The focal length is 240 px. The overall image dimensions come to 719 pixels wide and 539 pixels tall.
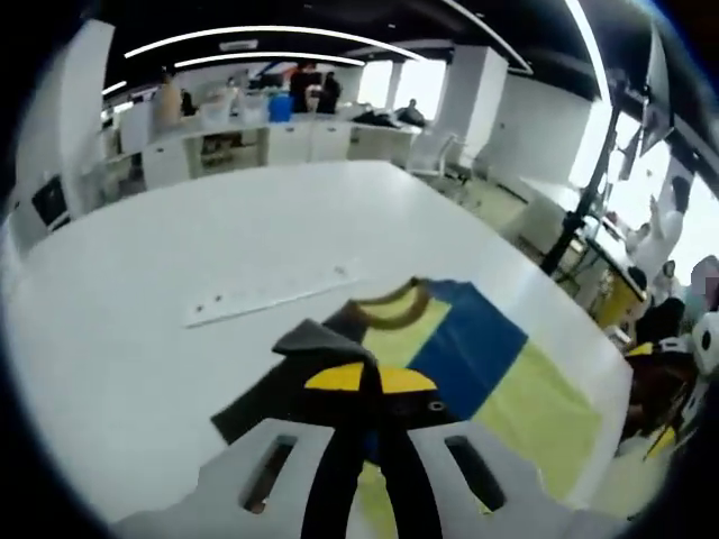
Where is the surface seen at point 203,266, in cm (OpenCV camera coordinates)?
(-27.6, 0.1, 33.2)

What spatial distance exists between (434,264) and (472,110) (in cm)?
415.7

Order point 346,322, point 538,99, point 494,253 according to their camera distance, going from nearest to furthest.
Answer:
point 346,322 < point 494,253 < point 538,99

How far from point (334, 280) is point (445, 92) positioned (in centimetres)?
496.0

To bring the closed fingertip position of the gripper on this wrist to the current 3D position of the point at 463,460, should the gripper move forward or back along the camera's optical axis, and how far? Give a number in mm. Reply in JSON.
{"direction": "back", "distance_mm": 78}

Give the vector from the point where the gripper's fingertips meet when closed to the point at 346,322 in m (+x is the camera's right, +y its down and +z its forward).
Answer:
(-0.026, 0.022, 0.177)

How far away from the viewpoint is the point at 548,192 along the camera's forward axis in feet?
5.20

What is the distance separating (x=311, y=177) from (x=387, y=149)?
2224 mm

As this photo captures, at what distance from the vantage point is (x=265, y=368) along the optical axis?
234 millimetres

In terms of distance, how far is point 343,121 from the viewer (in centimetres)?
205.8

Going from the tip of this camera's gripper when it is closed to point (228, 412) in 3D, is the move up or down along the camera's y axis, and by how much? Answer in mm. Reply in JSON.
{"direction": "down", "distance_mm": 102}

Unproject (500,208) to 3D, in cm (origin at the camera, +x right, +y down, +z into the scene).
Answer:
(201.8, -88.5, 318.9)

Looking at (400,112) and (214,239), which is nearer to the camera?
(214,239)

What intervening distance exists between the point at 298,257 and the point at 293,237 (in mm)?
63

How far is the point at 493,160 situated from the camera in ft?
13.15

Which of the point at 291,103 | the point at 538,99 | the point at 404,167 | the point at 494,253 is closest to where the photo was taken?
the point at 494,253

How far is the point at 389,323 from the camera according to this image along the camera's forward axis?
1.026ft

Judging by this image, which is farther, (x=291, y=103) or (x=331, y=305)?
(x=291, y=103)

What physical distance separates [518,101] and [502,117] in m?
0.53

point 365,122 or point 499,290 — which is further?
point 365,122

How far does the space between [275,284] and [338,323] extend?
4.55 inches

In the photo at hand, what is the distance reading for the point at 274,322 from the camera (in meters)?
0.28

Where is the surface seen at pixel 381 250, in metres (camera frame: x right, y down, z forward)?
(0.024, -0.028, 0.443)

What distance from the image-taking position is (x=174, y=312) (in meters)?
0.25

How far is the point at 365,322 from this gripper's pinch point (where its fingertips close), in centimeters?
18.4

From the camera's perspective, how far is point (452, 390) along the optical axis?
24.3 centimetres

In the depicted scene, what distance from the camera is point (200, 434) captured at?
152mm
